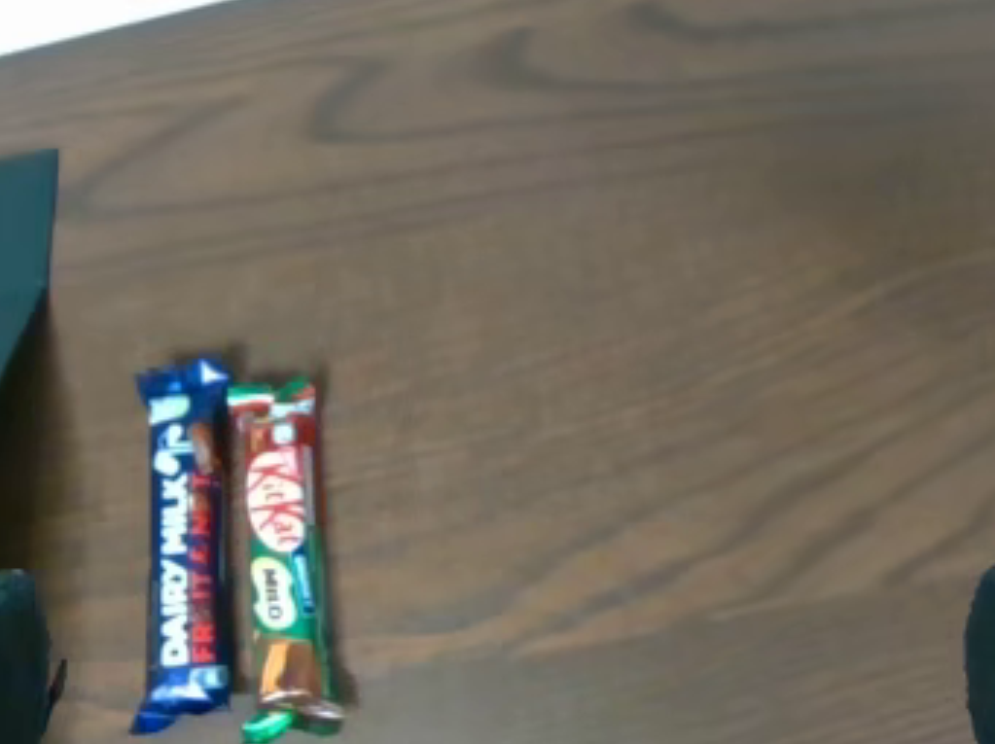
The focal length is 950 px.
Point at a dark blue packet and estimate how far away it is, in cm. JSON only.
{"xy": [182, 389], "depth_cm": 40.6}
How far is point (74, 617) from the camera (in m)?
0.395
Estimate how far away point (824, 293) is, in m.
0.398
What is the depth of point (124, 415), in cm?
42.7
